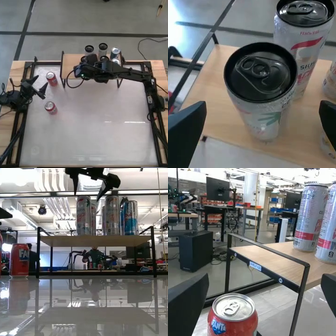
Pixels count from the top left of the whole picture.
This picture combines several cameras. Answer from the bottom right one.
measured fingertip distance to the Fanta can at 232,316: 9.3 cm
